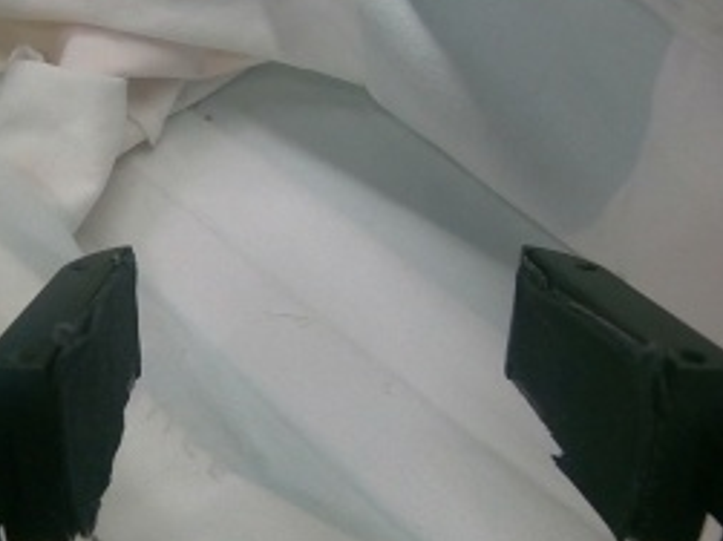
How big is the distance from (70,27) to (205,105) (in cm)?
6.2

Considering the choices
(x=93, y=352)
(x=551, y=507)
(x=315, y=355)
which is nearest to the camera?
(x=93, y=352)

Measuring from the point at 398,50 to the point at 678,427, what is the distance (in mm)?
148

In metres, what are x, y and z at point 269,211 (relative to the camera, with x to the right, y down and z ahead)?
(-0.034, -0.022, 0.228)

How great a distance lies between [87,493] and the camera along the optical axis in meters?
0.072

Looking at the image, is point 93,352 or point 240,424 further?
point 240,424

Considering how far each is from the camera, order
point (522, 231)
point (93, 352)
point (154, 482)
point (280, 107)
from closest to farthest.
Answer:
1. point (93, 352)
2. point (154, 482)
3. point (522, 231)
4. point (280, 107)

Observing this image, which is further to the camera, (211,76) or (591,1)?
(211,76)

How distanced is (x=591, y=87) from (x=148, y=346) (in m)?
0.155

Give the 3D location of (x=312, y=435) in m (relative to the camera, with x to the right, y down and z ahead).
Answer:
(-0.015, 0.049, 0.187)

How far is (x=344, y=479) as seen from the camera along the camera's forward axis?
181 millimetres

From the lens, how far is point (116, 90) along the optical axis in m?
0.205

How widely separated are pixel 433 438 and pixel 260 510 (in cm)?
5.7

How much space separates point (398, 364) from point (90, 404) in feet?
0.441

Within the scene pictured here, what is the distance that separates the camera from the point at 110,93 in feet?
0.669

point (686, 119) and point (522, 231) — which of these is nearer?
point (686, 119)

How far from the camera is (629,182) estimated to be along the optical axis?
0.196 meters

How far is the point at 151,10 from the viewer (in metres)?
0.202

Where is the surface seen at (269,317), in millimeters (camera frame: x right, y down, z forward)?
(-31, 16, 206)

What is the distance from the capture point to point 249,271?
21.5cm

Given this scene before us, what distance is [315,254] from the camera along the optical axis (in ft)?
0.721

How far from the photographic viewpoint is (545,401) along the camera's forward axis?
0.317 ft

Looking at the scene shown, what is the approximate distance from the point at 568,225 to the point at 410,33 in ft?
0.255
